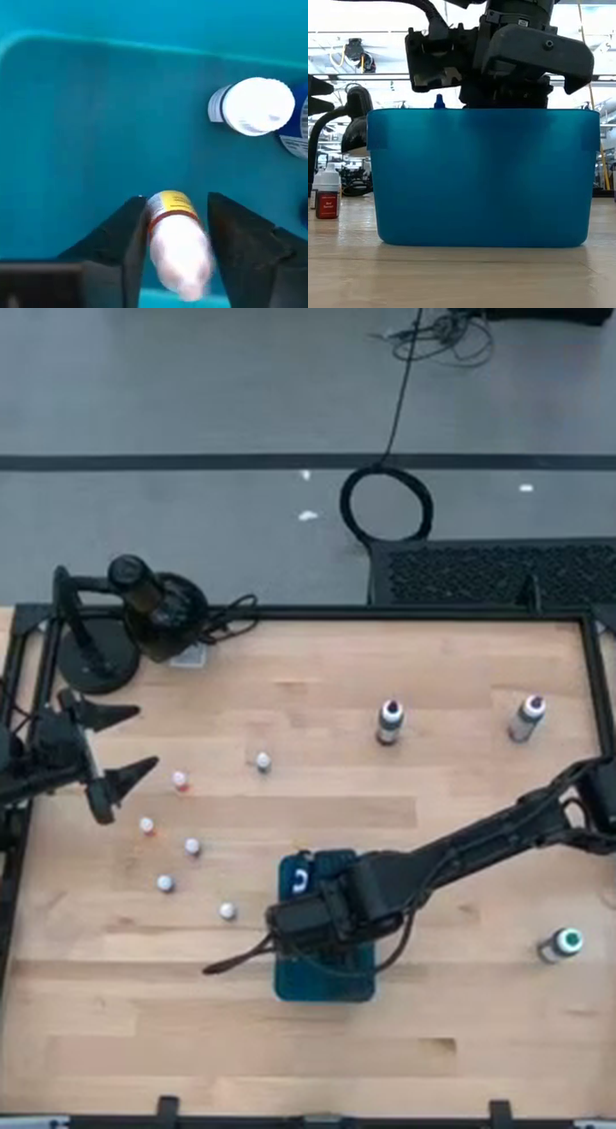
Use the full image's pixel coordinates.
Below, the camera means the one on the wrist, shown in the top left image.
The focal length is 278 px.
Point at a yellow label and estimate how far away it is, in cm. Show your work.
Position in the image: (177, 202)
Endpoints: (160, 199), (192, 204)
Apparent span = sqrt((192 - 160)^2 + (204 - 199)^2) = 32 px
True span ≈ 1.2 cm
Distance = focal length * true span / apparent span = 278 * 1.2 / 32 = 10.4 cm
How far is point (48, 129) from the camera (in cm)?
11.7
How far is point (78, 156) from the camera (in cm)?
11.9
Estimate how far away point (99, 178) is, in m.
0.120
